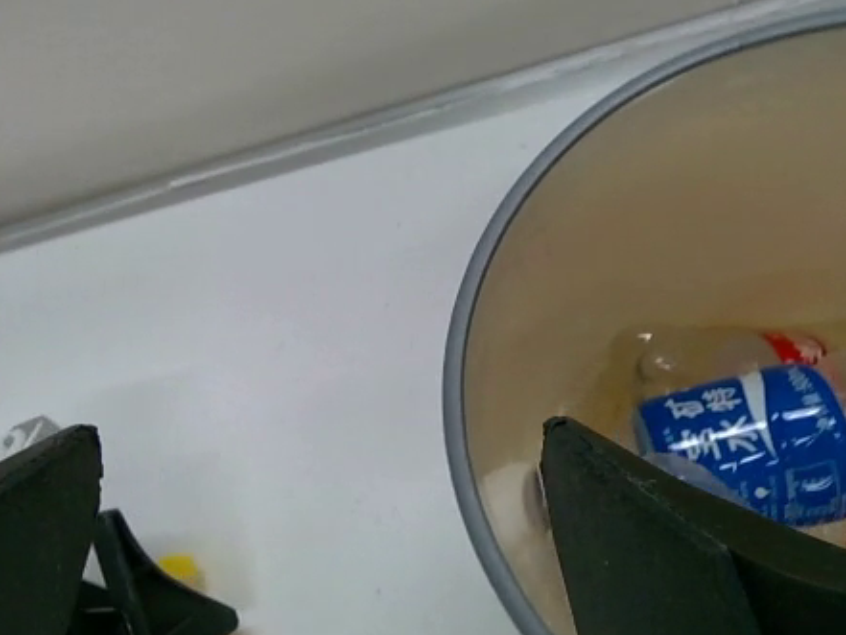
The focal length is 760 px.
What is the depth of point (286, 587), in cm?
49.2
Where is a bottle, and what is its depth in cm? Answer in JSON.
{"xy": [835, 438], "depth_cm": 27.9}
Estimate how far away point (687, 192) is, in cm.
28.9
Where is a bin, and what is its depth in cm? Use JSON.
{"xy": [768, 179], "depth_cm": 28.5}
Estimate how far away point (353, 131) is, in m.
0.642
